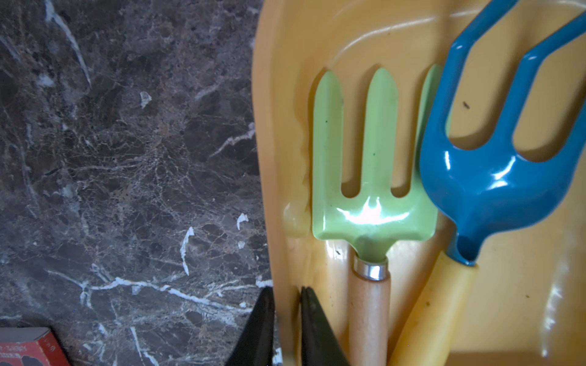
Query: is the pale green hand fork located at [373, 219] on the gripper's right side
Result: yes
Query: the shallow yellow plastic storage box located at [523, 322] less than 11 cm from the end effector fingertips
Result: no
Query: pointing at the blue fork located at [497, 192]: required horizontal and vertical move
[cm]
Result: right: 10.7 cm / up: 3.7 cm
